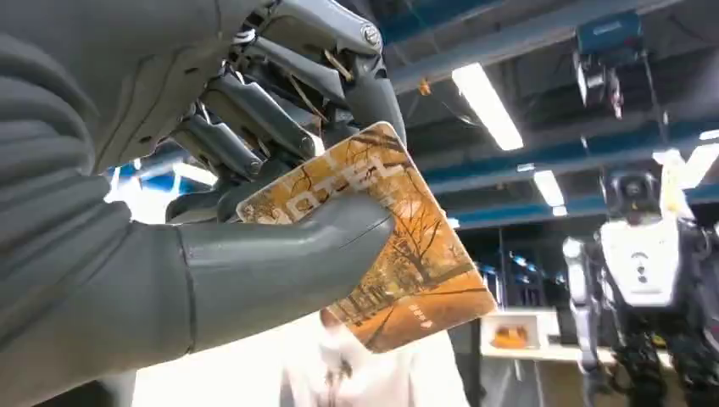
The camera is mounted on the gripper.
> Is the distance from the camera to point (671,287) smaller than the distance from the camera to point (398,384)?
No
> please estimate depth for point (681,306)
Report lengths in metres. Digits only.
1.46
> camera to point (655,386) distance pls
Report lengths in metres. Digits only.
1.50
